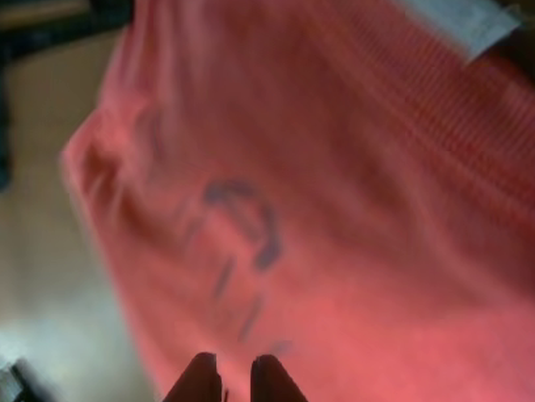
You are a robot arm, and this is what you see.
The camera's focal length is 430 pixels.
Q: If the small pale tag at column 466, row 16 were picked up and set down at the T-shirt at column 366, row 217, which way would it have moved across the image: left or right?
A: Left.
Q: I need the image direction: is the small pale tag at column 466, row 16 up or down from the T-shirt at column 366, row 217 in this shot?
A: Up.
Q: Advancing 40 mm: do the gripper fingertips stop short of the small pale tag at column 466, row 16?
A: Yes.
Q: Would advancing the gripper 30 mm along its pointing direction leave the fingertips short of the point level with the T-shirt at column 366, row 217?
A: Yes.
